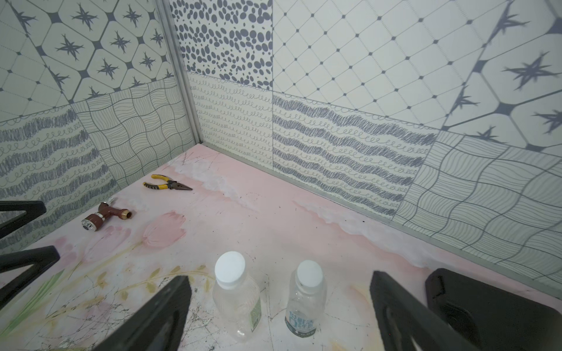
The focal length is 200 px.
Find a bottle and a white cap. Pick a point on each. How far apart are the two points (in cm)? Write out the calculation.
Bottle: pixel (307, 285), depth ≈ 27.4 cm
White cap: pixel (229, 266), depth ≈ 25.2 cm
Offset across the image ≈ 10.9 cm
Depth offset = 27.4 - 25.2 = 2.2 cm
Distance = sqrt(offset across the image^2 + depth offset^2) = sqrt(10.9^2 + 2.2^2) = 11.1 cm
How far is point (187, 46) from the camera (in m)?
0.664
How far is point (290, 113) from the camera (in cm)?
58.1
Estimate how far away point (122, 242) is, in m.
0.500
